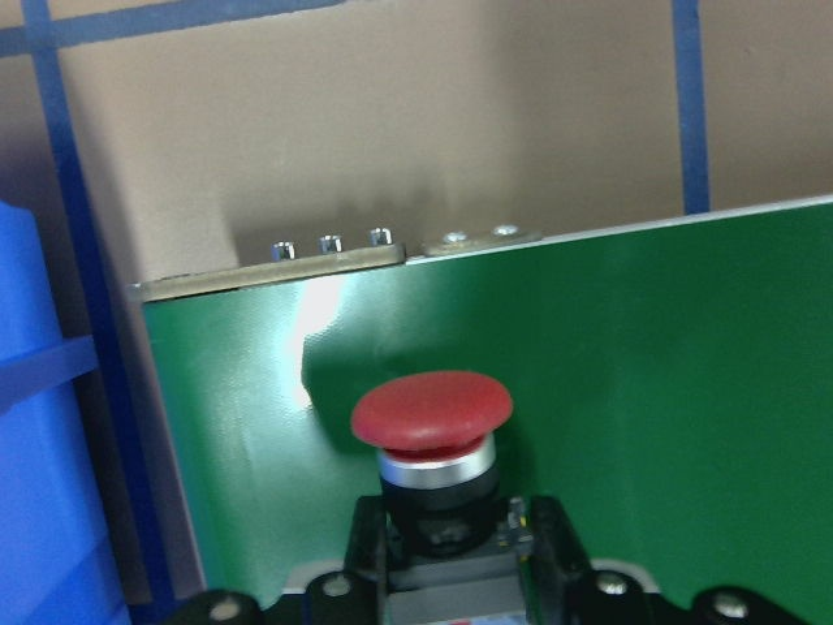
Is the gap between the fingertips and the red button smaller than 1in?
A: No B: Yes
A
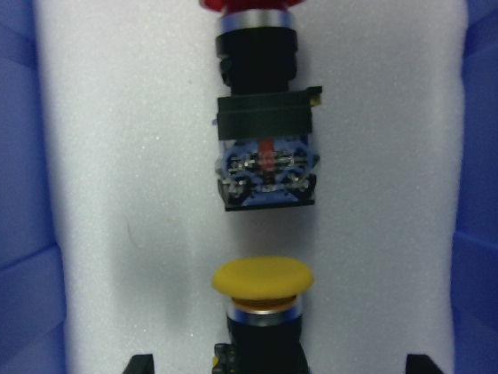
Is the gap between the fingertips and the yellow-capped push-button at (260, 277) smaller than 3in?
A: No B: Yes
B
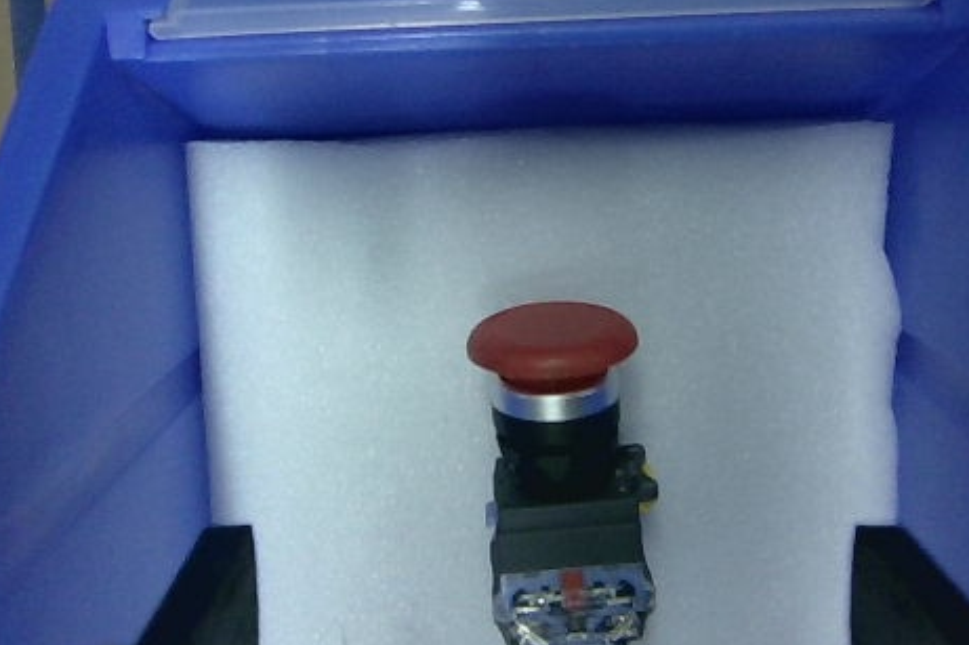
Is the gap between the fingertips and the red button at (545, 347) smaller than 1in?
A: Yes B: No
B
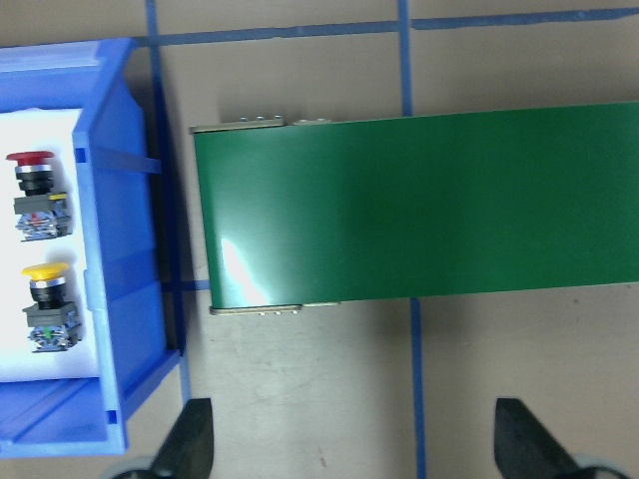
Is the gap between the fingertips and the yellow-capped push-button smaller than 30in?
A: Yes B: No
A
